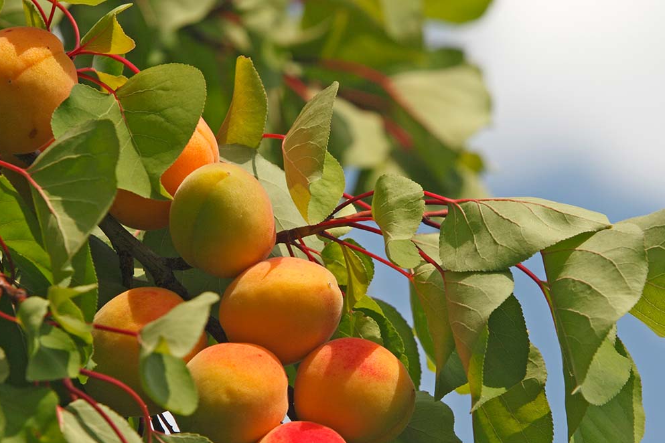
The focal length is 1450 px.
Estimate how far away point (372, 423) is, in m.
0.555
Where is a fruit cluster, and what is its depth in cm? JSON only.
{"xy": [248, 308], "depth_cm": 54.6}
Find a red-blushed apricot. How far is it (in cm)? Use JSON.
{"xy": [127, 346], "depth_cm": 50.8}
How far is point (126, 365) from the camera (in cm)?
51.1
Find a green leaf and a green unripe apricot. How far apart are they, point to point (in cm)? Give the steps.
Green leaf: pixel (595, 304), depth ≈ 53.5 cm
Green unripe apricot: pixel (222, 220), depth ≈ 54.1 cm
Offset in the image plane ≈ 14.2 cm
Depth offset = 54.1 - 53.5 = 0.6 cm
Straight-line distance = sqrt(offset in the image plane^2 + depth offset^2) = sqrt(14.2^2 + 0.6^2) = 14.2 cm
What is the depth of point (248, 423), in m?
0.538
